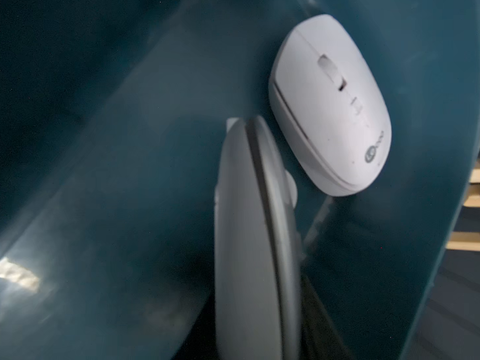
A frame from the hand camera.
[request] The white mouse located at column 328, row 105 — how wide is it in reality?
[reply] 5.1 centimetres.
[request] Length of the white mouse located at column 328, row 105?
[reply] 8.1 centimetres.
